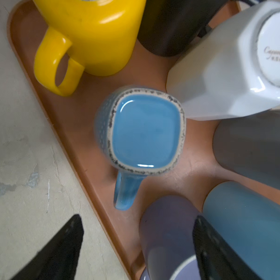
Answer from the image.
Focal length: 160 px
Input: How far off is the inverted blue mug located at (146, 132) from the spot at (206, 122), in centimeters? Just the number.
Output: 14.9
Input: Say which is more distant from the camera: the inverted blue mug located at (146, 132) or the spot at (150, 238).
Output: spot at (150, 238)
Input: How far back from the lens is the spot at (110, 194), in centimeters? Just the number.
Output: 20.5
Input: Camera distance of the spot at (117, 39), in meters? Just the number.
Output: 0.115
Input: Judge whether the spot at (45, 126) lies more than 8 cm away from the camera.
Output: Yes.
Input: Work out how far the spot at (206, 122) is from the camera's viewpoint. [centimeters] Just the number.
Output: 21.8
